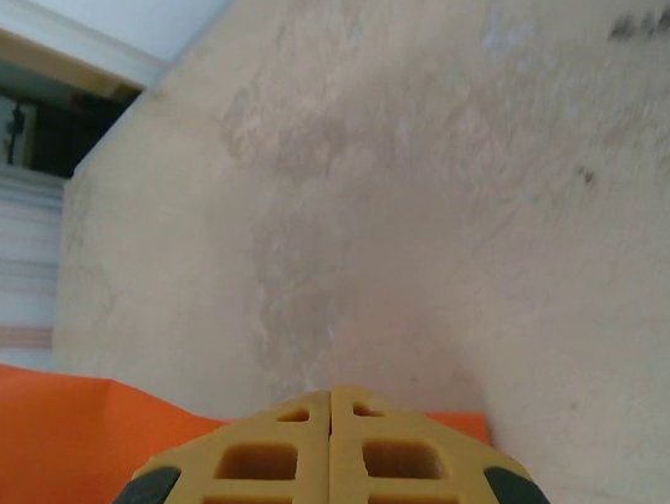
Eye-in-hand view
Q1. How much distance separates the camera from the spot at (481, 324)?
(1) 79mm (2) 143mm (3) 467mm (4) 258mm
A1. (4) 258mm

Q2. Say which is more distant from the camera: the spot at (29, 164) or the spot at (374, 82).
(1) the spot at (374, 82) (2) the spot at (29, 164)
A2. (2) the spot at (29, 164)

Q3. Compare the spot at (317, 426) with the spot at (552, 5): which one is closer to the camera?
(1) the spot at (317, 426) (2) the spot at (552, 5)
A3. (1) the spot at (317, 426)

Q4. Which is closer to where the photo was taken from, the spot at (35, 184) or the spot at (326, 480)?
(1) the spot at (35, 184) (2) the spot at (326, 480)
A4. (2) the spot at (326, 480)

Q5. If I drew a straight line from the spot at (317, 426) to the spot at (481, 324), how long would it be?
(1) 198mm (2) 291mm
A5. (1) 198mm

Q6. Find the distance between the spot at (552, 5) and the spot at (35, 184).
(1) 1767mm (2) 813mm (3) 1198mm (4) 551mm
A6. (2) 813mm

